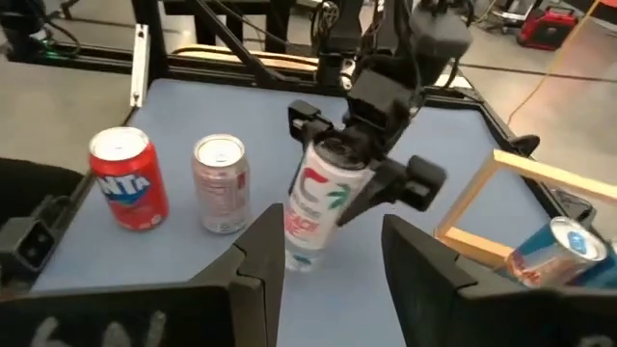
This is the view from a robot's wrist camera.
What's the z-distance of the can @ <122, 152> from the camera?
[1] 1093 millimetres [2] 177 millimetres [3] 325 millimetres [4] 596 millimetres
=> 3
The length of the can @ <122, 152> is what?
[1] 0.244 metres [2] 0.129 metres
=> 2
